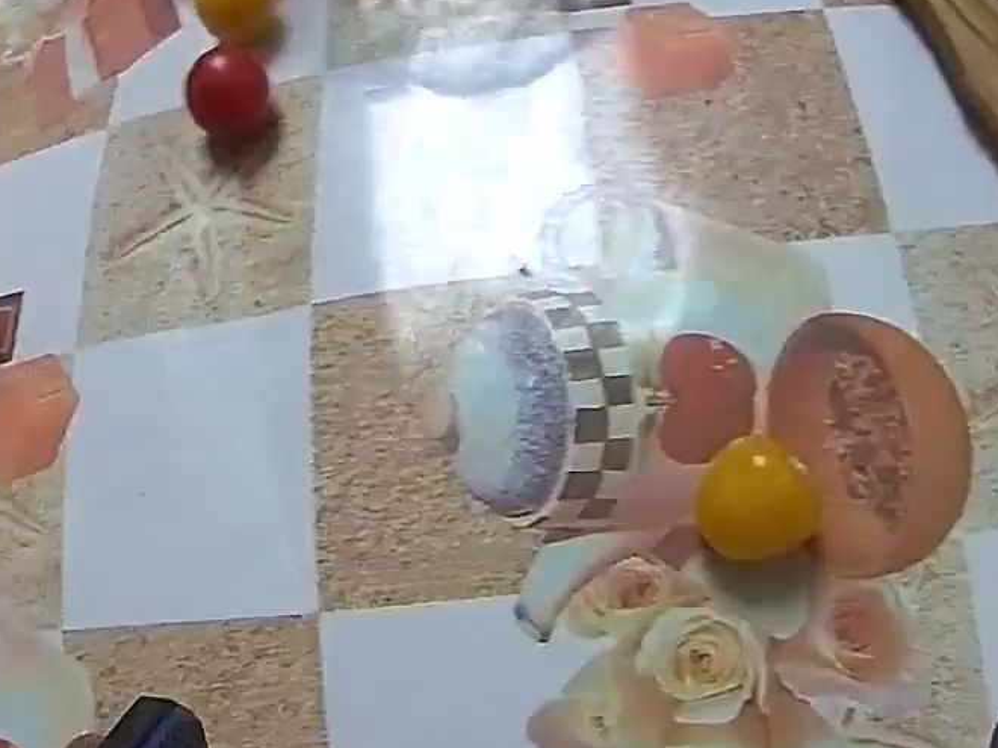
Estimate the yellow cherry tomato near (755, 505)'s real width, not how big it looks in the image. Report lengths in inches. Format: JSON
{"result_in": 0.8}
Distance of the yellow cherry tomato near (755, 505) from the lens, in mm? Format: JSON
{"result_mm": 159}
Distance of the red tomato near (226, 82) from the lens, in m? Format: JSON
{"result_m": 0.192}
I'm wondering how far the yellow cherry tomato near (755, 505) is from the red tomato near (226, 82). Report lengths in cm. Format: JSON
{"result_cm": 15.1}
